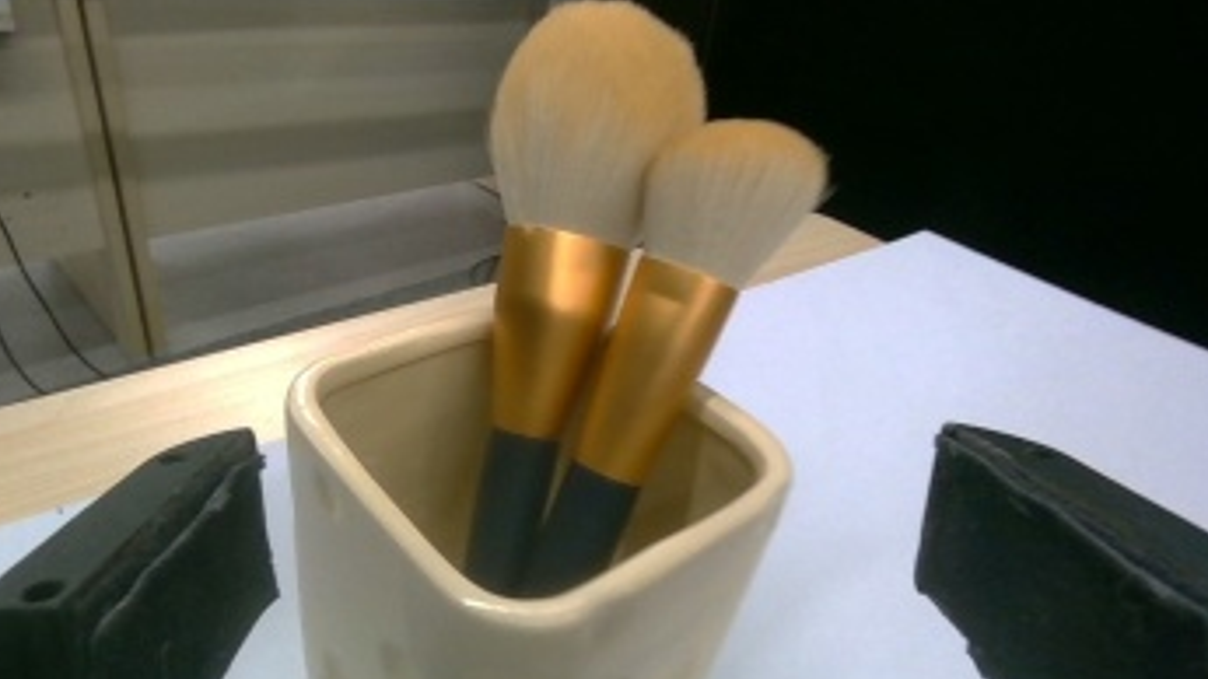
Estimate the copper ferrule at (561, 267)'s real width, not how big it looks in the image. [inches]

0.9 in

